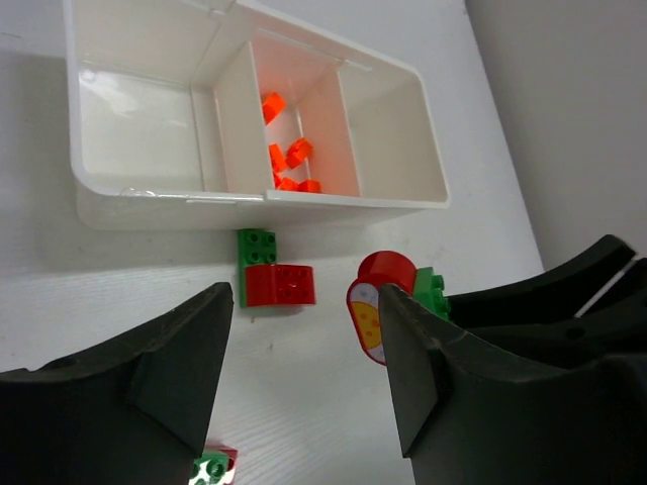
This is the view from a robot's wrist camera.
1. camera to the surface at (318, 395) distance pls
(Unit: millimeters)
337 millimeters.
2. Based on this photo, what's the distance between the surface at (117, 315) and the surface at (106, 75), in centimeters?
That's roughly 17.4 centimeters.
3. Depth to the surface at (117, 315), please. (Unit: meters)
I'd say 0.256 meters.
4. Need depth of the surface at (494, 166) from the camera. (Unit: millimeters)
It's about 650 millimeters away.
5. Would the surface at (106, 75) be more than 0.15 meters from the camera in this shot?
yes
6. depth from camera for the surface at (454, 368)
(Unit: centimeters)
Roughly 7.3 centimeters.
